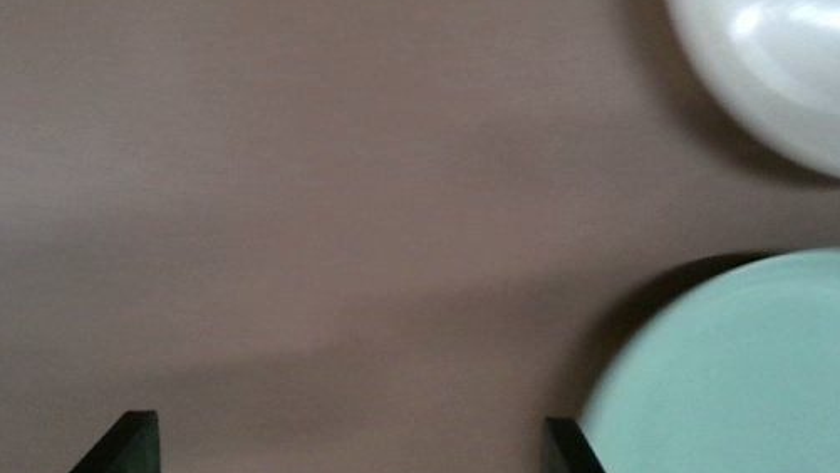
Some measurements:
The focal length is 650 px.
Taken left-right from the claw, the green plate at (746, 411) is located 6.5in to the right.
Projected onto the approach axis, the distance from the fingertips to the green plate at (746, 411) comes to 4.5in.
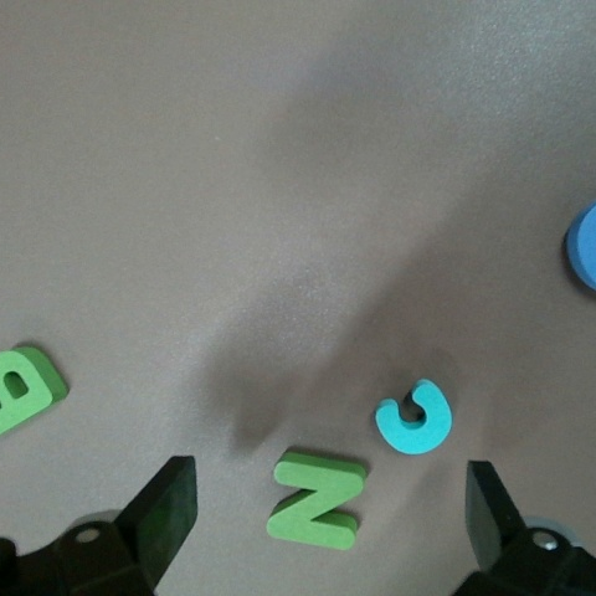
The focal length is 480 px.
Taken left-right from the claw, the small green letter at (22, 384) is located 4.4in to the left.
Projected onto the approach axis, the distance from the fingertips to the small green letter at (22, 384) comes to 0.4in.
